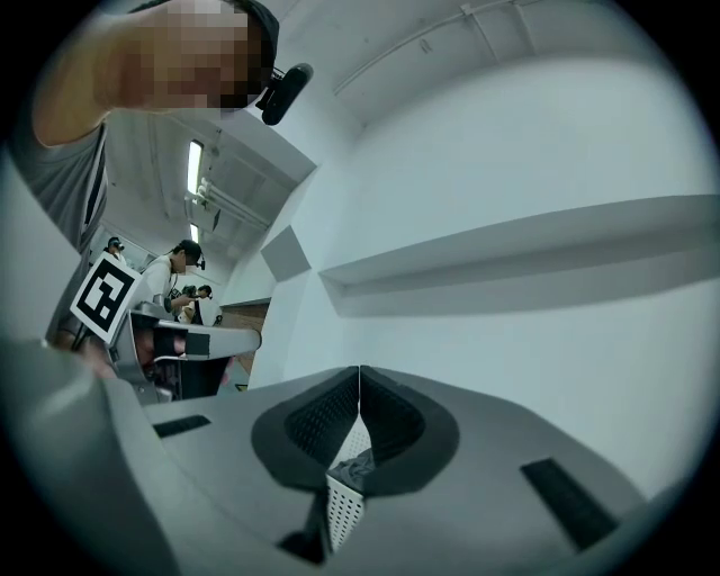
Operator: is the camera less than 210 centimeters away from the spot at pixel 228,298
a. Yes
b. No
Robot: b
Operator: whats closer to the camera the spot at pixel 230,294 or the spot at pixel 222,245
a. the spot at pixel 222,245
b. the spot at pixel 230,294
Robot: b
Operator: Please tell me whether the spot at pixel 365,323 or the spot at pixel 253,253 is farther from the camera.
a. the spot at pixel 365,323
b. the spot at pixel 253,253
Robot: b
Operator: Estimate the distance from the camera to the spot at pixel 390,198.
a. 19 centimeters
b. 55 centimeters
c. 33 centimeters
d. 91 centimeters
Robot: b
